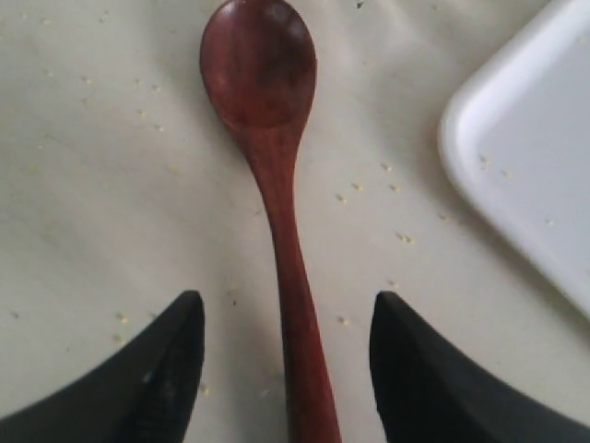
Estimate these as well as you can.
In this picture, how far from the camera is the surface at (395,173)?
about 0.170 metres
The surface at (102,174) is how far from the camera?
about 0.154 metres
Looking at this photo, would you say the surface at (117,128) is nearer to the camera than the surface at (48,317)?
no
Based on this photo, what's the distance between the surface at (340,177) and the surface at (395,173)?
about 0.021 metres
